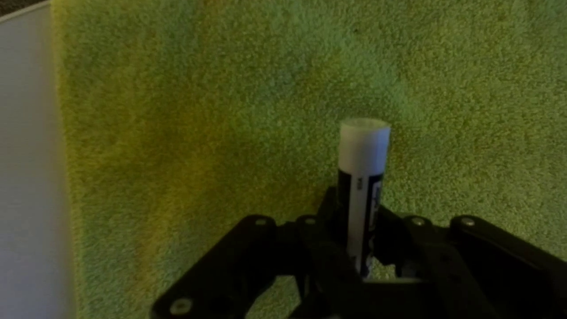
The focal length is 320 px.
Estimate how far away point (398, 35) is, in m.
0.152
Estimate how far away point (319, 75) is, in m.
0.154
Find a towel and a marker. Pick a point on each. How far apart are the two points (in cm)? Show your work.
Towel: at (211, 87), depth: about 15.2 cm
Marker: at (365, 132), depth: about 12.9 cm
Difference across the image: about 7.0 cm
Depth difference = 15.2 - 12.9 = 2.3 cm
Distance = sqrt(difference across the image^2 + depth difference^2) = sqrt(7.0^2 + 2.3^2) = 7.4 cm
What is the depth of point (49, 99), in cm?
15.3
